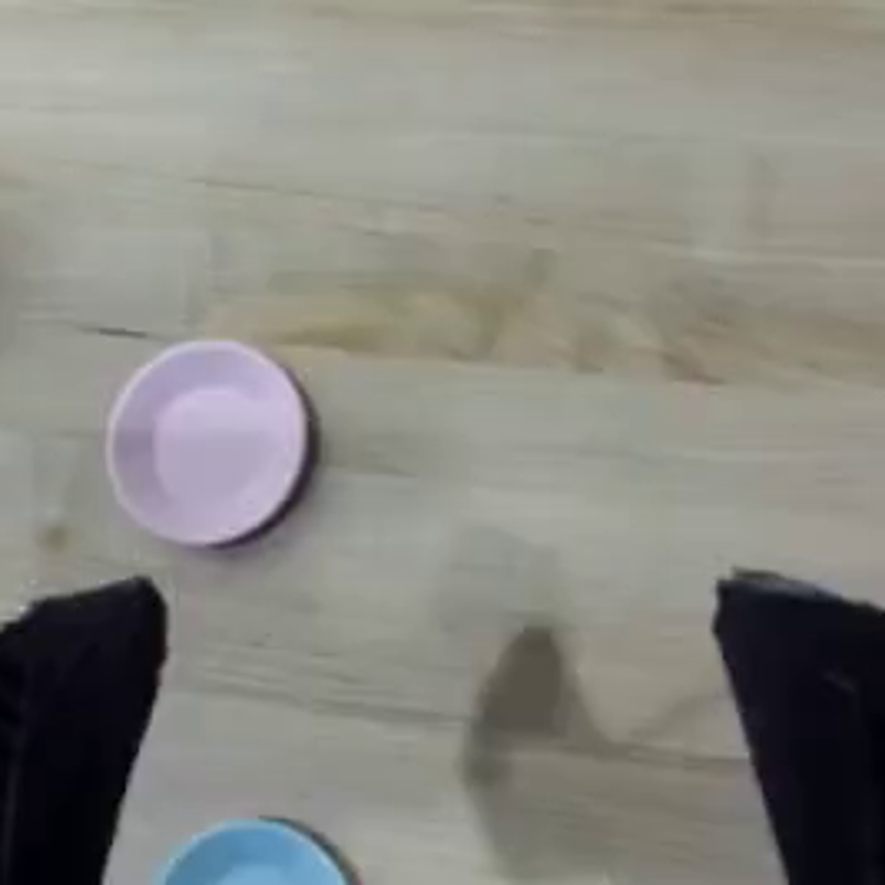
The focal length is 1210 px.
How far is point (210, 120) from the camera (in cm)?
49.2
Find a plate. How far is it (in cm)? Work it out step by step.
Location: (210, 442)
Edges: (107, 445), (313, 445)
Size in pixels = 313 − 107 = 206 px
Actual size ≈ 8.2 cm
Depth = focal length × actual size ÷ size in pixels = 1210 × 8.2 ÷ 206 = 48.2 cm
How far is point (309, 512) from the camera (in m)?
0.46
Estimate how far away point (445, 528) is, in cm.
44.9
